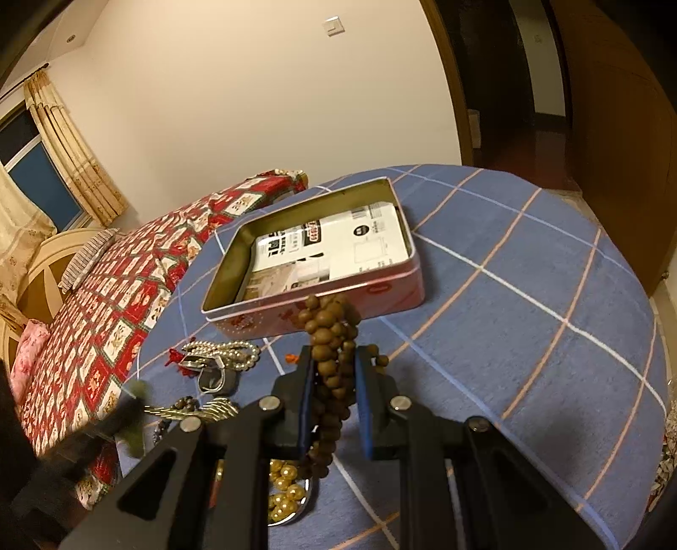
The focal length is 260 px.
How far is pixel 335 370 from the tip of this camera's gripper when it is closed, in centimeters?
2.4

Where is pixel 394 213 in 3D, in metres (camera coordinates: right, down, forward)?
(0.074, -0.087, 0.286)

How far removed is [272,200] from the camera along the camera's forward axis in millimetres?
542

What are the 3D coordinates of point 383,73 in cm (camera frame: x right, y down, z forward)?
(24.9, -101.9, 89.6)

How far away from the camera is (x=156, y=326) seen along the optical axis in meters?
0.31

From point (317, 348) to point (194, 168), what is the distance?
2.07 metres

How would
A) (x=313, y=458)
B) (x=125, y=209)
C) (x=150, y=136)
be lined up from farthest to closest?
1. (x=125, y=209)
2. (x=150, y=136)
3. (x=313, y=458)

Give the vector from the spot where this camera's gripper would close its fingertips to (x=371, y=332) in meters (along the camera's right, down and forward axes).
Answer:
(0.031, -0.003, 0.070)

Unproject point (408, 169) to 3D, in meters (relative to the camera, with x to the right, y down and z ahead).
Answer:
(0.113, -0.175, 0.340)

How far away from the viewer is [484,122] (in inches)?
69.80

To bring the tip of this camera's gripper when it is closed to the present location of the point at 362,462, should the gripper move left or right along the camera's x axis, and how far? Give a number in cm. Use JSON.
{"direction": "right", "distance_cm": 1.9}

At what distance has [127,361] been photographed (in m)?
0.31

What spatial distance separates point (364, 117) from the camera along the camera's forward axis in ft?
3.66

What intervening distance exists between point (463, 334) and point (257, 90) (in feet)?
5.12

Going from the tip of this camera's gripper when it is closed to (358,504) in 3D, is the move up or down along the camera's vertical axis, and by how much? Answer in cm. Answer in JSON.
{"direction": "down", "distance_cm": 9.3}

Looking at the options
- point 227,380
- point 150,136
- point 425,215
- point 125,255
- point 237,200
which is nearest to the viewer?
point 227,380

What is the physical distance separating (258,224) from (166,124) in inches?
74.08

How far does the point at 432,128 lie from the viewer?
1.05 metres

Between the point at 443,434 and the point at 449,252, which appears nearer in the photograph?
the point at 443,434

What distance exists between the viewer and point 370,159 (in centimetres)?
130.6

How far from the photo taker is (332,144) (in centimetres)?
128.7

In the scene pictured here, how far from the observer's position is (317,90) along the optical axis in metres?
1.05

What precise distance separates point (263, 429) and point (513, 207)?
0.29 m

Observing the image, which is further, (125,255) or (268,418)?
(125,255)

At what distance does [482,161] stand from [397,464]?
6.285 feet

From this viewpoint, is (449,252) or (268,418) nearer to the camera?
(268,418)

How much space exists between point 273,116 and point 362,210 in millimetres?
1327
